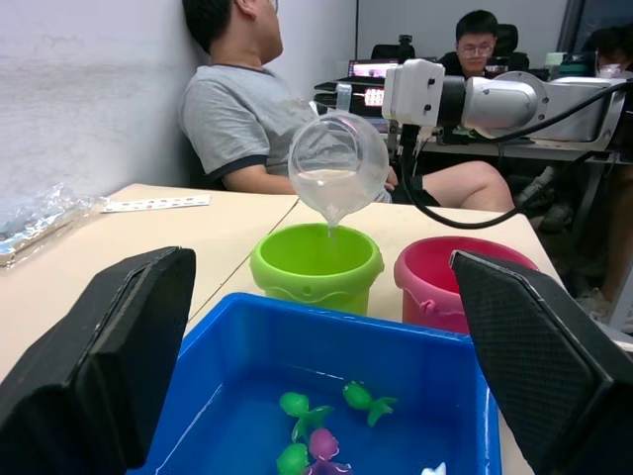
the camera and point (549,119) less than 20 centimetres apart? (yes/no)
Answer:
No.
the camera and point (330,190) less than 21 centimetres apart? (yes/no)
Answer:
No.
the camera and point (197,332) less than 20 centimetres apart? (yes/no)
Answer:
No.
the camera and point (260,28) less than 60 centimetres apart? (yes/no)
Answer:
No.
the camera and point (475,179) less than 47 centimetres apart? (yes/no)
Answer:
No.
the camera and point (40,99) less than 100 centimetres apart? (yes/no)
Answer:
Yes.
